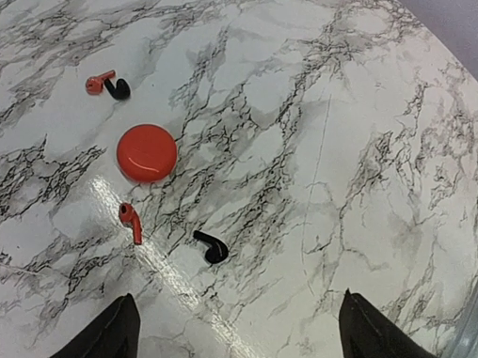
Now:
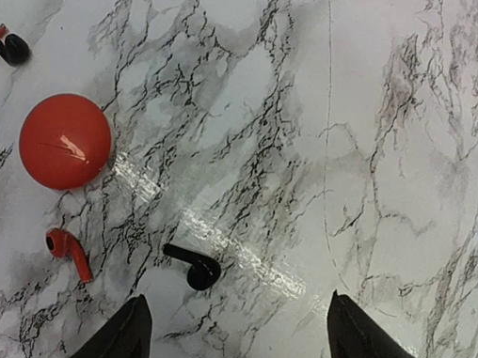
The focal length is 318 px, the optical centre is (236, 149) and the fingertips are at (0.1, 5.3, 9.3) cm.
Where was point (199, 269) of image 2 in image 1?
[215, 251]
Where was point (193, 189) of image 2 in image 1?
[220, 202]
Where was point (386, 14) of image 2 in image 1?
[370, 115]
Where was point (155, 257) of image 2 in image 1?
[187, 238]
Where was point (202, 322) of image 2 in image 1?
[207, 290]
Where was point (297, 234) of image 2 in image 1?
[282, 246]
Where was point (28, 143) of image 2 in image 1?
[125, 146]
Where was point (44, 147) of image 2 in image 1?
[135, 151]
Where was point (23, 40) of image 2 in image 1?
[128, 85]
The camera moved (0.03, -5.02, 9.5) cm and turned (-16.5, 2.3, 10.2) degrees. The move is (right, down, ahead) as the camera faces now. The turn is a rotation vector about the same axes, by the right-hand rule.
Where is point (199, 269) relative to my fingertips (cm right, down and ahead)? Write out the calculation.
Same point in image 1: (215, 251)
Lens distortion: small
Without the rotation = (215, 251) rotated by (16.5, -2.3, -10.2) degrees = (213, 160)
Disparity in y = 160 - 269 = -109 px
Pixels from centre = 160 - 149 = 11 px
Depth = (focal length * move down - pixels from centre * move ahead) / disparity = (318 * (-5.02) - 11 * 9.5) / (-109) = (-1596.36 - 104.5) / (-109) = -1700.86 / (-109) = 15.6 cm
Right of the camera ≈ -1.9 cm
Down from the camera ≈ 6.2 cm
From the fingertips = (right, down, depth) - fingertips = (-1.9, 6.2, 15.6) - (0.1, 5.3, 9.3) = (-2.0, 0.9, 6.3) cm
Between the fingers? no
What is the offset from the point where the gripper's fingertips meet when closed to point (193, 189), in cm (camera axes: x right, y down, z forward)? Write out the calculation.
Same point in image 1: (220, 202)
Lens distortion: small
Without the rotation = (220, 202) rotated by (16.5, -2.3, -10.2) degrees = (209, 113)
Disparity in y = 113 - 189 = -76 px
Pixels from centre = 113 - 149 = -36 px
Depth = (focal length * move down - pixels from centre * move ahead) / disparity = (318 * (-5.02) - (-36) * 9.5) / (-76) = (-1596.36 - (-342)) / (-76) = -1254.36 / (-76) = 16.5 cm
Right of the camera = (x - centre x) * depth / focal length = (193 - 236) * 16.5 / 318 = -2.2 cm
Down from the camera = (y - centre y) * depth / focal length = (189 - 149) * 16.5 / 318 = 2.1 cm
From the fingertips = (right, down, depth) - fingertips = (-2.2, 2.1, 16.5) - (0.1, 5.3, 9.3) = (-2.3, -3.2, 7.2) cm
Between the fingers? no
